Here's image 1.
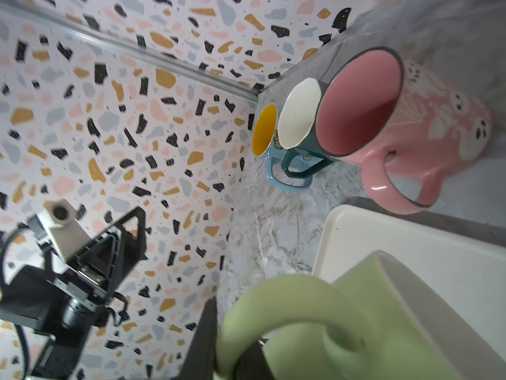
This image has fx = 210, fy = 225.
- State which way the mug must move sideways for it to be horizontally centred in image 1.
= left
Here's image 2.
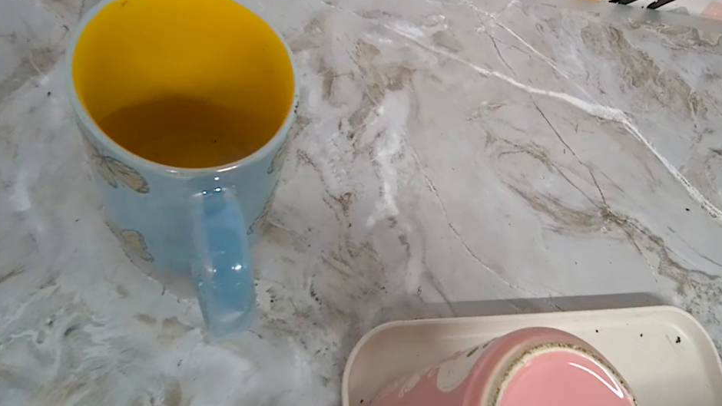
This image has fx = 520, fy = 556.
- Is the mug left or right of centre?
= left
